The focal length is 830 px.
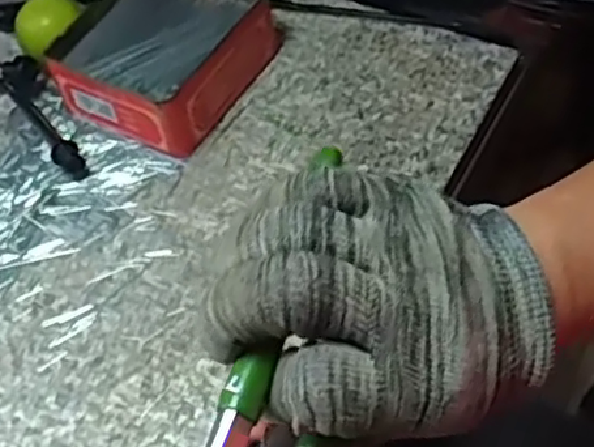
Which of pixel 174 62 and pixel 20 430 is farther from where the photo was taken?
pixel 174 62

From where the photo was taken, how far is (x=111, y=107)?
519mm

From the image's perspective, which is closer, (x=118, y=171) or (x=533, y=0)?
(x=118, y=171)

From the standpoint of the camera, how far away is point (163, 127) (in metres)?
0.50

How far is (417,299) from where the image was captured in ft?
0.78

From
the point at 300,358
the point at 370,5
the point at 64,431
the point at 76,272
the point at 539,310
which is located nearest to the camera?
the point at 300,358

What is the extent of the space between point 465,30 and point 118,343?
1.036 ft

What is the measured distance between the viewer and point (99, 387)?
0.43 metres

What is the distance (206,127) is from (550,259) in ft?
0.95

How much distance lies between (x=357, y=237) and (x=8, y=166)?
352 mm

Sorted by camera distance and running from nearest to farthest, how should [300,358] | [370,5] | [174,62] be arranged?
[300,358] < [174,62] < [370,5]

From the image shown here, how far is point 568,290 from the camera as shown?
29.4cm

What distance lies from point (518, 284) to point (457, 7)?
1.170ft

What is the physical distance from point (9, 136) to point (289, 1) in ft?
0.71

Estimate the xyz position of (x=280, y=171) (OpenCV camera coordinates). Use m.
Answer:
(-0.010, -0.032, 0.510)

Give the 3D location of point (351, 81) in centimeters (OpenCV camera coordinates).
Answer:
(3.6, -9.4, 54.9)

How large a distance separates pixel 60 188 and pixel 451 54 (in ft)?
0.88

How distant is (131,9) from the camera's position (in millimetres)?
550

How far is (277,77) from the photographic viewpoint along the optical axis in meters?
0.56

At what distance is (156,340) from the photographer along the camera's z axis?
443 mm

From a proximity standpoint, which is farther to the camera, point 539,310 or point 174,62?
point 174,62

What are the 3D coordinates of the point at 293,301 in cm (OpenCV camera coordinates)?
(-0.1, 2.0, 21.7)

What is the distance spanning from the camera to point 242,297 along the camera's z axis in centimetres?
22.4
